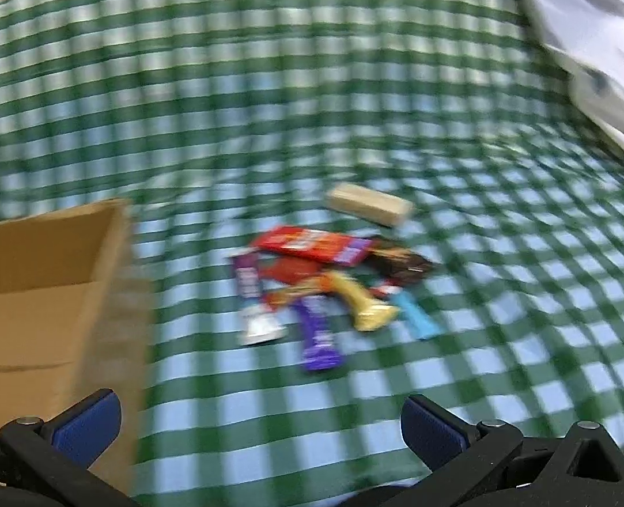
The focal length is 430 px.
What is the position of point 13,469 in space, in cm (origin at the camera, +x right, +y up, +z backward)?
(-6.1, -4.4, -6.5)

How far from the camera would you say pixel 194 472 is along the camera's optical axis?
1.003 ft

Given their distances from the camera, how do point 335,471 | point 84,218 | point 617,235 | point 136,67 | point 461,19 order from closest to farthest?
point 335,471 < point 84,218 < point 617,235 < point 136,67 < point 461,19

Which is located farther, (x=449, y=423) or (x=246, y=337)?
(x=246, y=337)

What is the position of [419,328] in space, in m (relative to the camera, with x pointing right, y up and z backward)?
(0.109, -0.074, -0.422)

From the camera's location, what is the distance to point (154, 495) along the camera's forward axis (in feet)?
0.95

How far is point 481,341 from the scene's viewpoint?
40.5cm

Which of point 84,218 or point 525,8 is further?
point 525,8

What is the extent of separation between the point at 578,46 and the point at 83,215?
0.91 m

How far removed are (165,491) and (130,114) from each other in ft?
1.98

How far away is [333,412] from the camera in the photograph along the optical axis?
13.69 inches

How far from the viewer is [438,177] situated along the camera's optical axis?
67.6 centimetres

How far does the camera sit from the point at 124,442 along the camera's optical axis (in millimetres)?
308

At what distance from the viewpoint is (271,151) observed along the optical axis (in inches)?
27.89

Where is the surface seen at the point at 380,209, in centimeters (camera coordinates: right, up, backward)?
(9.1, 5.9, -56.8)

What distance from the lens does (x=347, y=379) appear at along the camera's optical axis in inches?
14.91

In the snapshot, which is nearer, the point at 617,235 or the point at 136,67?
the point at 617,235

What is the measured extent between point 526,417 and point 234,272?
36.1 cm

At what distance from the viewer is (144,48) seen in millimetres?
633

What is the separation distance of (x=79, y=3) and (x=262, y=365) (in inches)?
26.46

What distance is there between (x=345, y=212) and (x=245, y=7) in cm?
39.5

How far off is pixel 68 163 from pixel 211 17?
1.174 ft

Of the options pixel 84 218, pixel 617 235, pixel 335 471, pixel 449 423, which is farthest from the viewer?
pixel 617 235
